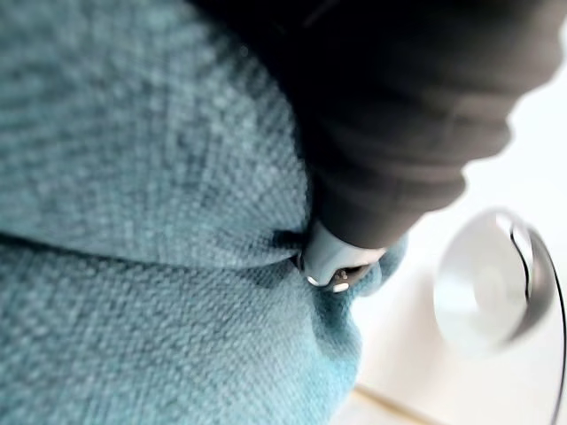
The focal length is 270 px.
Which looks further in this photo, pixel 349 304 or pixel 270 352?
pixel 349 304

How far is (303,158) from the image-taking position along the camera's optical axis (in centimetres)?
6.8

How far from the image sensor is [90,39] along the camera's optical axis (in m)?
0.04

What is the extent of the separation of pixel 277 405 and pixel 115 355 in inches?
2.33

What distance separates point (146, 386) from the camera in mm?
64

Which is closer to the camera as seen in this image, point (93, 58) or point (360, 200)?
point (93, 58)

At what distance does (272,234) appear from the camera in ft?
0.25

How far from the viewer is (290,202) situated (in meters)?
0.07

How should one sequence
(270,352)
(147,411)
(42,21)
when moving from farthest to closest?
1. (270,352)
2. (147,411)
3. (42,21)

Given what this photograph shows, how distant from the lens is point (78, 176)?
4.9 centimetres

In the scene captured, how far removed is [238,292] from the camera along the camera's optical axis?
8.0 cm

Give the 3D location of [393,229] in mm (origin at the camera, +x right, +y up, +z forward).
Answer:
(27, -3, 70)

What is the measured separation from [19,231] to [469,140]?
8.9 cm

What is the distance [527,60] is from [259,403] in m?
0.11

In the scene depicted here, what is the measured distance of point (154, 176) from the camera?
0.176 ft

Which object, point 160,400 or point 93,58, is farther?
point 160,400

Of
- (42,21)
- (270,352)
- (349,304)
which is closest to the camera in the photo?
(42,21)

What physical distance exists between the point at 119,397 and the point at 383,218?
0.07 metres

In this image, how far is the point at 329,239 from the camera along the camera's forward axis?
0.250 feet

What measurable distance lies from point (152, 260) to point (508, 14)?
0.08 m

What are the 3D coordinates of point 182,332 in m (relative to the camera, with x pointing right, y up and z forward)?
(-0.029, -0.030, 0.070)

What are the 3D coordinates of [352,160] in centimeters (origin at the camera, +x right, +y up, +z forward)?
(1.4, 1.4, 6.2)

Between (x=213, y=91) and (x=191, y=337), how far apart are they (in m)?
0.06
